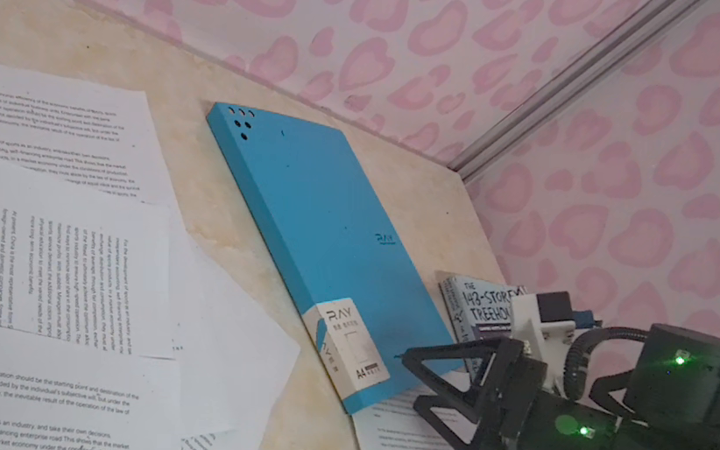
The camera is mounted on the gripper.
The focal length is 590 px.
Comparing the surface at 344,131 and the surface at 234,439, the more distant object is the surface at 344,131.
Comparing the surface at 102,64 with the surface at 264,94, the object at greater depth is the surface at 264,94.
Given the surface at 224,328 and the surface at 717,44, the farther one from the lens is the surface at 717,44.
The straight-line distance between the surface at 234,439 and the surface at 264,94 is 0.412 metres.
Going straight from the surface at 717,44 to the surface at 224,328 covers 0.728 metres.
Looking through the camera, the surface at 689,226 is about 0.864 metres away.
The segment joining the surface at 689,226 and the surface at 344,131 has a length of 0.436 metres.
